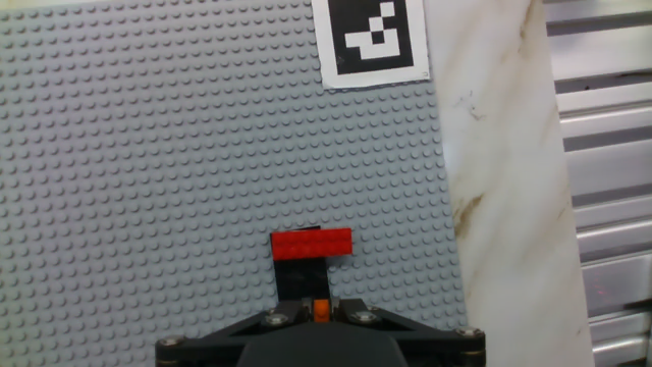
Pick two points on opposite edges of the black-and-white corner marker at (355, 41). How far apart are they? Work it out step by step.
Real span ≈ 7.1 cm
Edges: (316, 45), (425, 35)
Apparent span = sqrt((425 - 316)^2 + (45 - 35)^2) = 109 px
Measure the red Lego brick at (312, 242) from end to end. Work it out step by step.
Real span ≈ 4.8 cm
Edges: (272, 246), (352, 240)
Apparent span = sqrt((352 - 272)^2 + (246 - 240)^2) = 80 px
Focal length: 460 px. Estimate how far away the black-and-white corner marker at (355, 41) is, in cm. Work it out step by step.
Distance from the camera = focal length * real span / apparent span = 460 * 7.1 / 109 = 30.0 cm
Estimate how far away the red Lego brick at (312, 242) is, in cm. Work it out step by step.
Distance from the camera = focal length * real span / apparent span = 460 * 4.8 / 80 = 27.6 cm
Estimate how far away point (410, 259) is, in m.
0.30
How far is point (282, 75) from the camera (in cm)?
28.9
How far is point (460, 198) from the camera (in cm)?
30.6
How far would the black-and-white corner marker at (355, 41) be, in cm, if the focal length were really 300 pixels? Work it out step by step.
Distance from the camera = focal length * real span / apparent span = 300 * 7.1 / 109 = 19.5 cm
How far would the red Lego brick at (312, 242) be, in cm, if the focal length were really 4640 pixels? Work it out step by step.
Distance from the camera = focal length * real span / apparent span = 4640 * 4.8 / 80 = 278.4 cm
